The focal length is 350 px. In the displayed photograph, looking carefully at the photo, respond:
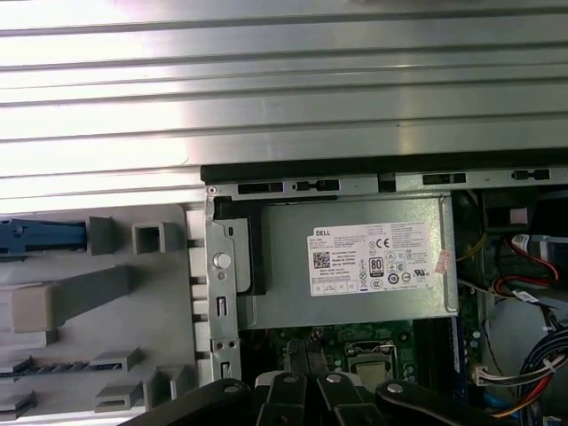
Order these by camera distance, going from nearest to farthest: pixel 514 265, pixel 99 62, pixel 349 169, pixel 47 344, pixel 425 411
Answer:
pixel 425 411
pixel 349 169
pixel 514 265
pixel 47 344
pixel 99 62

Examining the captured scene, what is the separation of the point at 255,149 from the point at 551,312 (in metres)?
0.330

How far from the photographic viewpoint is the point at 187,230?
374 millimetres

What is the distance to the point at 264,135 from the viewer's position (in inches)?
14.95

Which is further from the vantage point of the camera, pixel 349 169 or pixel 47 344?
pixel 47 344

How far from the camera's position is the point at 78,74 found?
37.7 cm

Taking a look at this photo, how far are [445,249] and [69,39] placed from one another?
16.83 inches

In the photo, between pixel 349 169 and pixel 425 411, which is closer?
pixel 425 411

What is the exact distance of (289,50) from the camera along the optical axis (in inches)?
15.06

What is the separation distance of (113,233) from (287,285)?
0.236m

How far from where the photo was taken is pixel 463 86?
38.6 cm

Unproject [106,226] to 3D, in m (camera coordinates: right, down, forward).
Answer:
(-0.182, 0.010, 0.356)

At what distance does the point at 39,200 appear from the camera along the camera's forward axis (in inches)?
14.68

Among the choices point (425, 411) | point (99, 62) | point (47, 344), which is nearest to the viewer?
point (425, 411)

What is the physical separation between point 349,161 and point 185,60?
264mm

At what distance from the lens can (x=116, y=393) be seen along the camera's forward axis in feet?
1.124

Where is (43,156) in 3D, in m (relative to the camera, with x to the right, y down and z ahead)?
(-0.259, -0.065, 0.374)

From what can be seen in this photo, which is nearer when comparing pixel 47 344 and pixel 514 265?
pixel 514 265

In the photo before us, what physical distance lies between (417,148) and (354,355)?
229 millimetres

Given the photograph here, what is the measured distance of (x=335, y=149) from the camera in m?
0.381

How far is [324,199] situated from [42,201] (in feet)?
1.069

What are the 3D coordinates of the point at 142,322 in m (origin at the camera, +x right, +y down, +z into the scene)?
(-0.148, 0.110, 0.365)

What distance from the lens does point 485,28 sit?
15.27 inches
